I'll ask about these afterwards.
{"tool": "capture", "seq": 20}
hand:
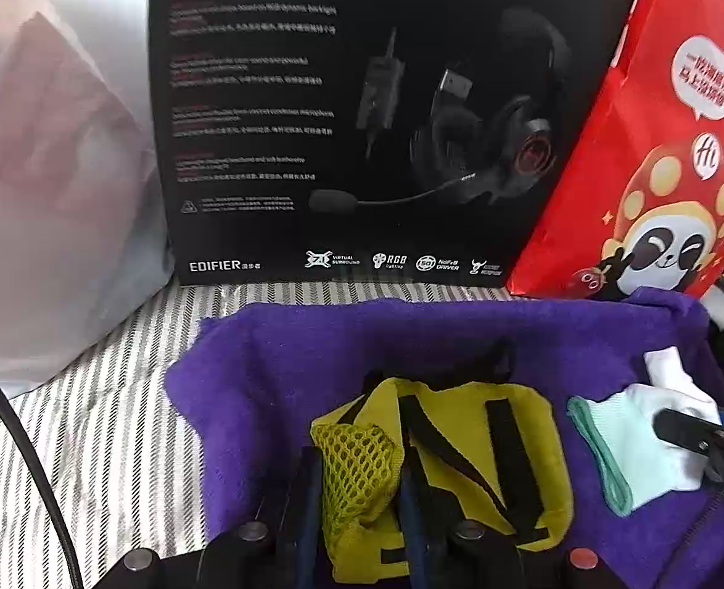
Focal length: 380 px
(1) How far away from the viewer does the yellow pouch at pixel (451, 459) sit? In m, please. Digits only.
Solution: 0.116
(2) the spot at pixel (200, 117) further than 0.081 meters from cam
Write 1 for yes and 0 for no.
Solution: 1
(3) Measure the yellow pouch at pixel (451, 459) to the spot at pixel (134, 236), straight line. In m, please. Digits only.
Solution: 0.177
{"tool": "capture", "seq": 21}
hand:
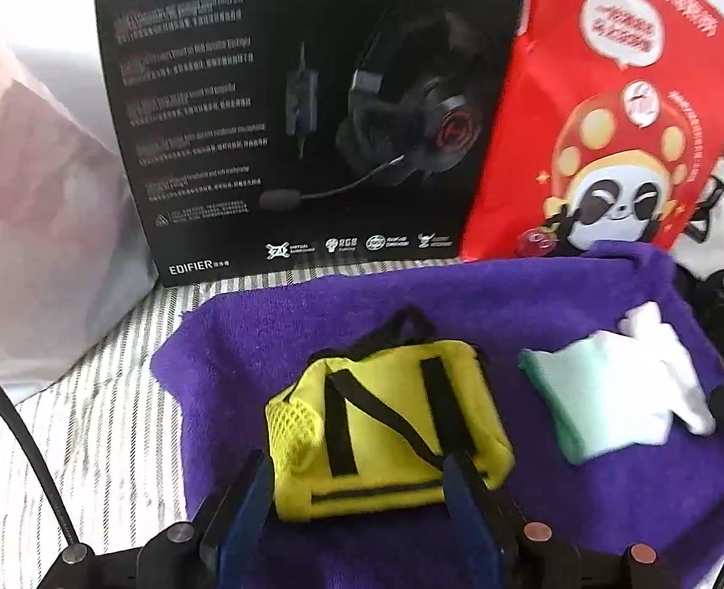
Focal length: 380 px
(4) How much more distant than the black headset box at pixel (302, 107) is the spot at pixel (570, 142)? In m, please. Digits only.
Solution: 0.027
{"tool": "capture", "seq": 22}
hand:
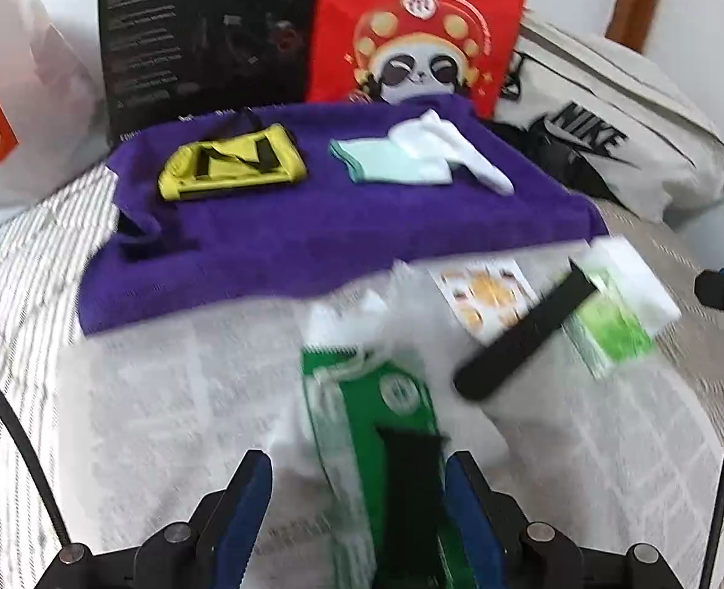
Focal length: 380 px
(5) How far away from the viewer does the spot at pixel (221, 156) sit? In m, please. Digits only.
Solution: 0.274
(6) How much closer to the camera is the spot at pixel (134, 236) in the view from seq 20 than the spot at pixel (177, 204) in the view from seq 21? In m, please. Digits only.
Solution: 0.026
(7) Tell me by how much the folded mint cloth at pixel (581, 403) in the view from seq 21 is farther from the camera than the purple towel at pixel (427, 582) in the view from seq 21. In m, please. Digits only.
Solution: 0.053
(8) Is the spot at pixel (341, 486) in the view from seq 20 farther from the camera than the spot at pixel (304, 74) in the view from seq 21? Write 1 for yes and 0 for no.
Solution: 0
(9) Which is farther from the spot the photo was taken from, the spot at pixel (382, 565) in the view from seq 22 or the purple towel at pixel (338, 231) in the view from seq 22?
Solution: purple towel at pixel (338, 231) in the view from seq 22
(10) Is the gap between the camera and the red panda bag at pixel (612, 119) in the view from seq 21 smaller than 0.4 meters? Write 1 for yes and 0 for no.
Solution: 1
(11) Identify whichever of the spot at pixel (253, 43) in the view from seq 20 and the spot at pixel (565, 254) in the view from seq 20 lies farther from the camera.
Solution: spot at pixel (565, 254) in the view from seq 20
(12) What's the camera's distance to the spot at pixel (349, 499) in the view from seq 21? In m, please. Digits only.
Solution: 0.130
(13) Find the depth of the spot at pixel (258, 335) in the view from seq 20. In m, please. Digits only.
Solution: 0.144
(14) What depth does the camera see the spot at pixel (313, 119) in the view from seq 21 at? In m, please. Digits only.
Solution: 0.179
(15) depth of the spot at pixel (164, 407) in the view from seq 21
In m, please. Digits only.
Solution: 0.173
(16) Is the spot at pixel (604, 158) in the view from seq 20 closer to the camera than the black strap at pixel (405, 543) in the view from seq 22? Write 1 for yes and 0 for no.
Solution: 0
